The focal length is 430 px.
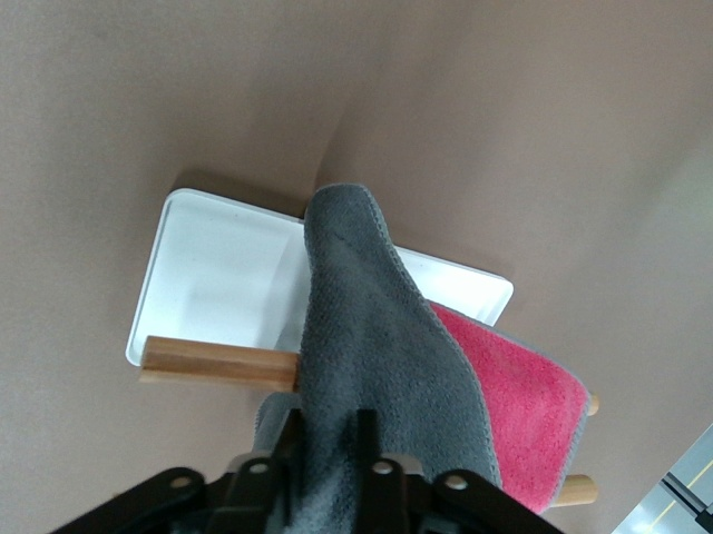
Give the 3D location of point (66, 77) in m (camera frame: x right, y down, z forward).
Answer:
(-0.122, -0.081, 0.178)

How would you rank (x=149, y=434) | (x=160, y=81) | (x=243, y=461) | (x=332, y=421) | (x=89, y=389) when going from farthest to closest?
(x=149, y=434)
(x=89, y=389)
(x=160, y=81)
(x=332, y=421)
(x=243, y=461)

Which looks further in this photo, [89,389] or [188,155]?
[89,389]

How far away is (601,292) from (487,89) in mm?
224

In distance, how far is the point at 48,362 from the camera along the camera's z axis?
0.230 meters

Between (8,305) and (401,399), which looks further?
(8,305)

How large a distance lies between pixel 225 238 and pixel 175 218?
2.7 centimetres

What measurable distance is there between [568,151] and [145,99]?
258 millimetres

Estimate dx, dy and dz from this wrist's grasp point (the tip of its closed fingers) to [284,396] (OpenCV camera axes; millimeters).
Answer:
(-18, -14, 1)

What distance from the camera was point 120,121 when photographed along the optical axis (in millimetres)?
192

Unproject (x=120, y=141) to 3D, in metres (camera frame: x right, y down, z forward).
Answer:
(-0.109, -0.059, 0.195)

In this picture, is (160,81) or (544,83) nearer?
(160,81)

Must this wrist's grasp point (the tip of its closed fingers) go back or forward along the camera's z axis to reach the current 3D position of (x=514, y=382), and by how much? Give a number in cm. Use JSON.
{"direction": "forward", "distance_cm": 3.9}

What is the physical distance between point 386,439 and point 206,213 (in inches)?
5.66

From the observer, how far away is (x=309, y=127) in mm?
223

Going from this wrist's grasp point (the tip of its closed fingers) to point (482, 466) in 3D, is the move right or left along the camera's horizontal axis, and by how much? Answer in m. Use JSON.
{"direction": "right", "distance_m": 0.054}

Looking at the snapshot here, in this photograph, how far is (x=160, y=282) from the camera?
22.9cm

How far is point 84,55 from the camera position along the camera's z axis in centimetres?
17.7

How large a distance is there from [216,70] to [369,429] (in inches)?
6.64

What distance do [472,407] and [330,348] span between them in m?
0.058

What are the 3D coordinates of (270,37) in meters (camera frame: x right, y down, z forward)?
(-0.041, -0.108, 0.198)

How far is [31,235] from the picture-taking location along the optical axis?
20.0cm

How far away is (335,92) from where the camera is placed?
22.0cm

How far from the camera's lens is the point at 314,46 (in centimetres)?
20.6

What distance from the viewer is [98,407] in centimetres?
25.4

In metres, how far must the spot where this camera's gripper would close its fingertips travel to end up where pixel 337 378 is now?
0.029

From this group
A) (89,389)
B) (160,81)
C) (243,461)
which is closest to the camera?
(243,461)
